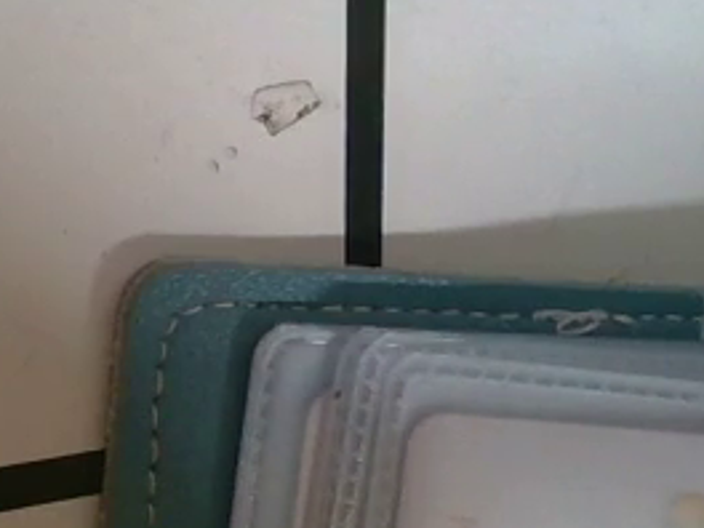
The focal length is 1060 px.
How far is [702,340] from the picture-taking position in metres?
0.11

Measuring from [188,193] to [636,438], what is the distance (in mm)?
43

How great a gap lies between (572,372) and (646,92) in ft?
0.11

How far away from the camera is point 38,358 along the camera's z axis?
0.08 metres

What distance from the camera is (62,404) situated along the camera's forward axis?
0.09 m

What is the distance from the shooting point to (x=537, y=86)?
0.10 metres

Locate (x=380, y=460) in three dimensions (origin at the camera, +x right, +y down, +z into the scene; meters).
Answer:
(0.002, 0.017, 0.090)

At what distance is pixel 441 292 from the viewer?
96mm

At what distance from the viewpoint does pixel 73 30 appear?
0.08 metres

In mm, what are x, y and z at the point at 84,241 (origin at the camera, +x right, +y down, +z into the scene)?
(-22, -2, 84)

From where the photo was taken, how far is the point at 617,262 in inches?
4.50

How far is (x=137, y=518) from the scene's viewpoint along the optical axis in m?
0.09

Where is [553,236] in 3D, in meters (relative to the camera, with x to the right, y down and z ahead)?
(0.019, -0.003, 0.109)

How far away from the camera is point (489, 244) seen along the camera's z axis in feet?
0.34
